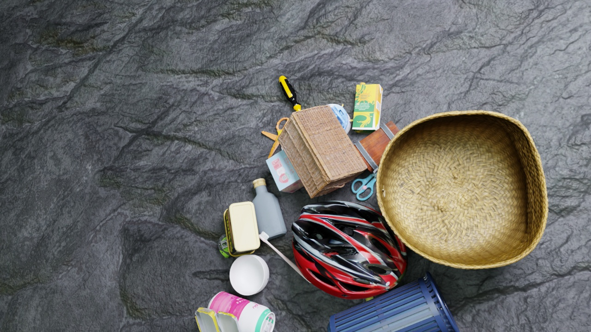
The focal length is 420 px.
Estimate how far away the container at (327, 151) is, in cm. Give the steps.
Opposite edges: (294, 111), (339, 188)
Physical size ≈ 21.2 cm
Apparent size = √((339 - 294)² + (188 - 111)²) = 89 px
Distance = focal length · physical size / apparent size = 420 · 21.2 / 89 = 100.0 cm
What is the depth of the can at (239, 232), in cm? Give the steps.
Opposite edges: (236, 202), (245, 253)
Physical size ≈ 13.5 cm
Apparent size = √((245 - 236)² + (253 - 202)²) = 52 px
Distance = focal length · physical size / apparent size = 420 · 13.5 / 52 = 109.0 cm
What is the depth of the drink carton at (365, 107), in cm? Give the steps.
Opposite edges: (369, 83), (365, 132)
Physical size ≈ 12.3 cm
Apparent size = √((369 - 365)² + (132 - 83)²) = 49 px
Distance = focal length · physical size / apparent size = 420 · 12.3 / 49 = 105.4 cm
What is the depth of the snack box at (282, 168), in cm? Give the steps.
Opposite edges: (273, 155), (294, 192)
Physical size ≈ 11.0 cm
Apparent size = √((294 - 273)² + (192 - 155)²) = 43 px
Distance = focal length · physical size / apparent size = 420 · 11.0 / 43 = 107.4 cm
